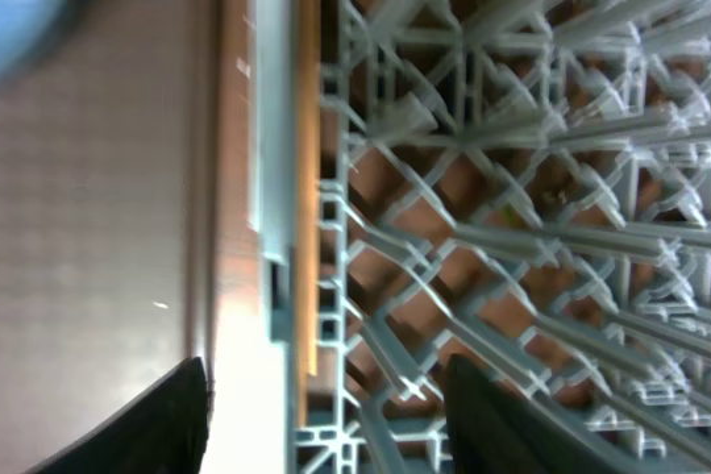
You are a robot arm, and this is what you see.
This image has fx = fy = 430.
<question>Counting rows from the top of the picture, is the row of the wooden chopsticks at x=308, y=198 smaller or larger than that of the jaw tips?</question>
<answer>smaller</answer>
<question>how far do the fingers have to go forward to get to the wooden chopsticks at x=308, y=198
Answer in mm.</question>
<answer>around 137 mm</answer>
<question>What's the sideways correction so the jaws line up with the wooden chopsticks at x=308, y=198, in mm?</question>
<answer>5 mm to the left</answer>
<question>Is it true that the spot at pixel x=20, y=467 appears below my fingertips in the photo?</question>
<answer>yes</answer>
